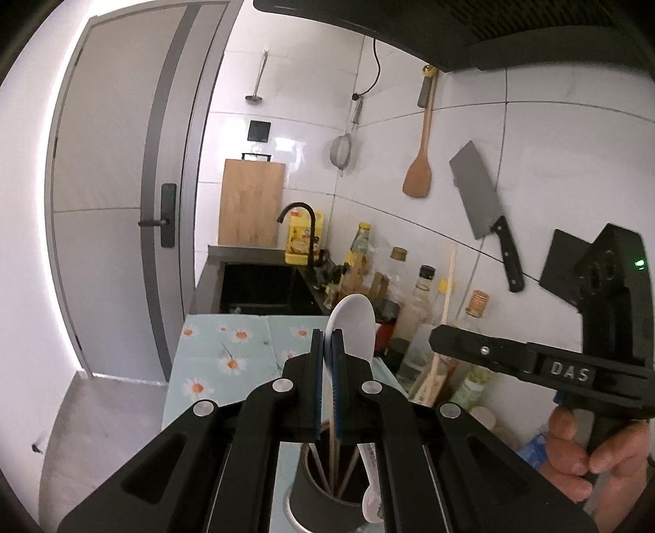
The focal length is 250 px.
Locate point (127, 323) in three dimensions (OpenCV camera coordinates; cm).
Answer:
(-108.1, 26.4, 101.5)

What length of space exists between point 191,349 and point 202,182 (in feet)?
2.374

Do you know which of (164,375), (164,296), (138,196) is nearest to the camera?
(138,196)

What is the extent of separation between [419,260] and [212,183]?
0.848 m

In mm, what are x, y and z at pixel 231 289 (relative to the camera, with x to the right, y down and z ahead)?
(-412, 65, 1011)

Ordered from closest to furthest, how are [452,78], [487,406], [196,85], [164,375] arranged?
[487,406] → [452,78] → [196,85] → [164,375]

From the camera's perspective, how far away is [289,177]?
39.81 inches

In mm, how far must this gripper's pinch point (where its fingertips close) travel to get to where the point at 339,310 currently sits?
17

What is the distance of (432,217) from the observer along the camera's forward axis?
529 millimetres

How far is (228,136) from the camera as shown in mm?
858

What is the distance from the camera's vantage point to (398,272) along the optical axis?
543 millimetres

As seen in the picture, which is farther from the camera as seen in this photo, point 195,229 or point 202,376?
point 195,229

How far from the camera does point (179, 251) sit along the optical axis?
3.249 ft

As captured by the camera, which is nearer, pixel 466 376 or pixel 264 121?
pixel 466 376

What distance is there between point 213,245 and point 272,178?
38.2 cm

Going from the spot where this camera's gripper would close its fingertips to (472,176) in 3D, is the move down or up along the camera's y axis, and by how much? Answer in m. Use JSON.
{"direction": "up", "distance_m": 0.221}

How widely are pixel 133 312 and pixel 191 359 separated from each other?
914 mm

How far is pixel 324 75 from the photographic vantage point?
85.9 centimetres

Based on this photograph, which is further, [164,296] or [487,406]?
[164,296]

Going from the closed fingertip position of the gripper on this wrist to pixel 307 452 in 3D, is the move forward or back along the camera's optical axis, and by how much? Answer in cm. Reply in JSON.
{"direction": "forward", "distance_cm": 5.0}

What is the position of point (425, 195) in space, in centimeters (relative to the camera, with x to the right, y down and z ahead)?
(22.8, -18.6, 54.6)

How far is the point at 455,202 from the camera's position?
46.1cm

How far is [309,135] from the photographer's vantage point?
0.958 meters

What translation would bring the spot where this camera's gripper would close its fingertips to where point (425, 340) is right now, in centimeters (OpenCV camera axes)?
(18.9, 9.3, 32.6)

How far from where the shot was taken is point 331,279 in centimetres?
88.3

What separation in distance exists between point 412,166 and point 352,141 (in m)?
0.469

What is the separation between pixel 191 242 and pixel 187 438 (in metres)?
1.111
